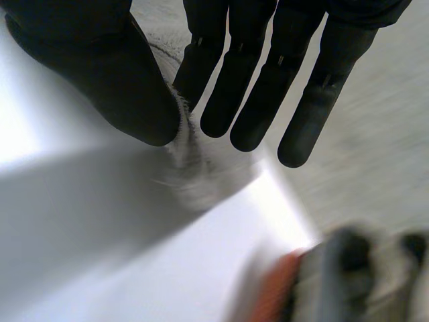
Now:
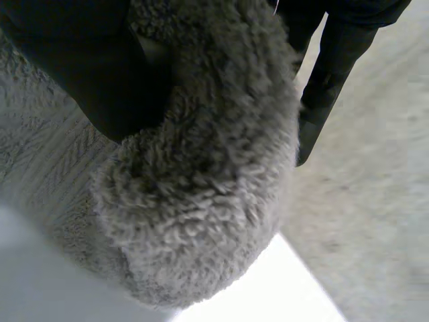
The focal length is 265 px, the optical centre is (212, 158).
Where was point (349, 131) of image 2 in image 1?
out of view
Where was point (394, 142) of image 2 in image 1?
out of view
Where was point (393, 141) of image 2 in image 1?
out of view
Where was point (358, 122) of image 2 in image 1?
out of view
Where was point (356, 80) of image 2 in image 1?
out of view
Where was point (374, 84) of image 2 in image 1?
out of view
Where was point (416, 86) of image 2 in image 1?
out of view
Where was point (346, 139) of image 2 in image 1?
out of view
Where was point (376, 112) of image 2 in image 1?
out of view
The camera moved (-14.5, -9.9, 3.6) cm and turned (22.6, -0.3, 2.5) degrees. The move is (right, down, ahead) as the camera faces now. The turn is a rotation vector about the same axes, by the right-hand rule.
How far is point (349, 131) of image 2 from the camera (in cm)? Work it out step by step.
In image 1: out of view, so can't triangulate
Depth by eye ≈ 56.0 cm
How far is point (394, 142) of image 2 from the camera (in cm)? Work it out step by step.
In image 1: out of view, so can't triangulate
Depth by eye ≈ 52.4 cm
